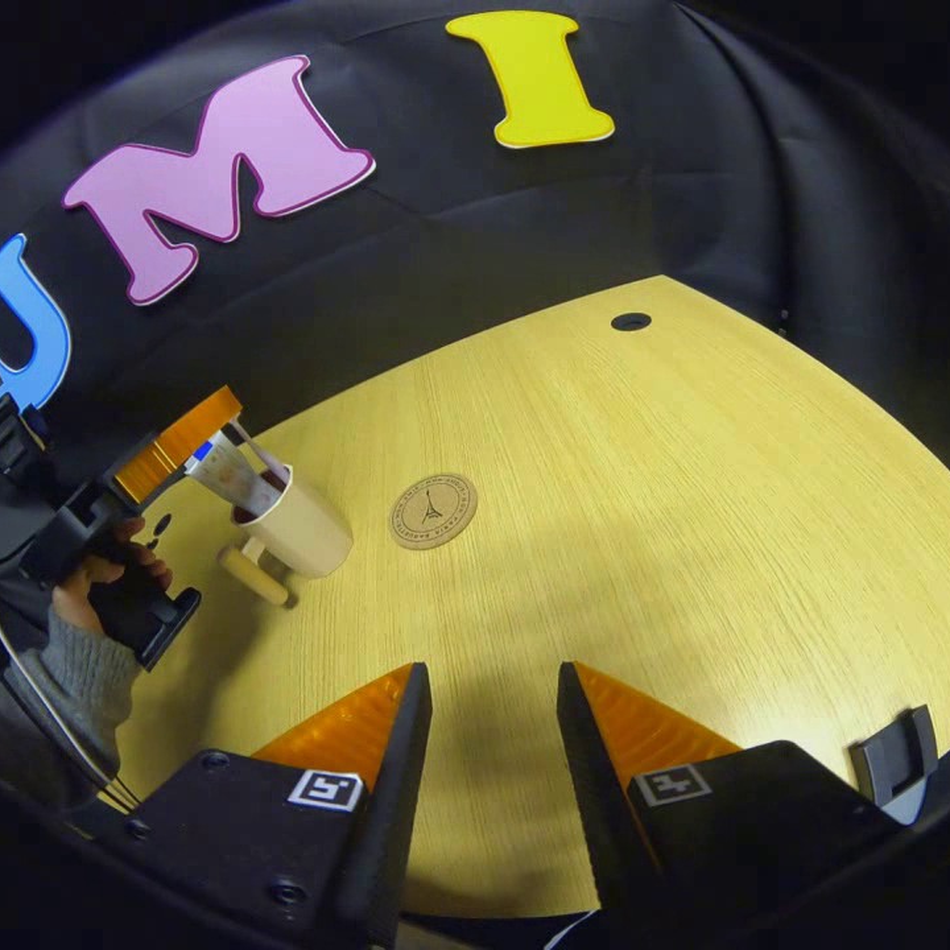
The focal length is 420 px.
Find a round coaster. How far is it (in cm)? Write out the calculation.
Pixel: (433, 511)
Edge pixels: (390, 533), (474, 491)
Size in the image = √((474 − 390)² + (533 − 491)²) = 94 px
Actual size ≈ 9.2 cm
Distance from the camera = focal length × actual size / size in the image = 420 × 9.2 / 94 = 41.1 cm
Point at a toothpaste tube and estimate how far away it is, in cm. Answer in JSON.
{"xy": [230, 475], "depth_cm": 31.8}
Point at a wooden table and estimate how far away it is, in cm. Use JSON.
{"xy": [694, 528], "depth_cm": 27.9}
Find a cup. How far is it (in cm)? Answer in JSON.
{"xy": [302, 531], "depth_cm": 35.2}
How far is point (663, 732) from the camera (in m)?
0.089
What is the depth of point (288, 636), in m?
0.351
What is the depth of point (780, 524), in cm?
24.8
